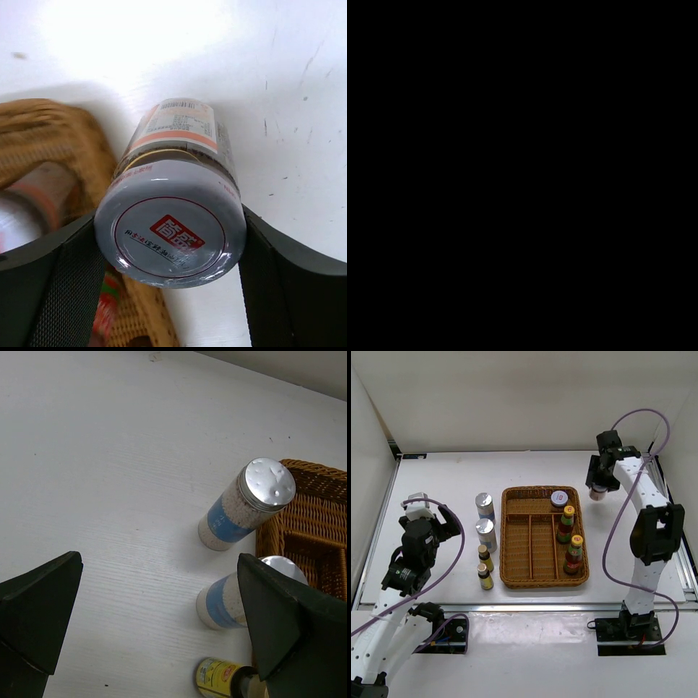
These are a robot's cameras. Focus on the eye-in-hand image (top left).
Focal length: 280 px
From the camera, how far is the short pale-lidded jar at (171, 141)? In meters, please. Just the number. 0.130
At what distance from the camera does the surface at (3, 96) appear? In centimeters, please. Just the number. 27.0
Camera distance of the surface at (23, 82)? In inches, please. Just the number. 10.4
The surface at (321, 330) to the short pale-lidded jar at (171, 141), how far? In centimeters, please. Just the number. 9.2
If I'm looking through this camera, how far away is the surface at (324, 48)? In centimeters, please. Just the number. 24.1
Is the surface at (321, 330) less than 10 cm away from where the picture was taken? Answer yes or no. yes
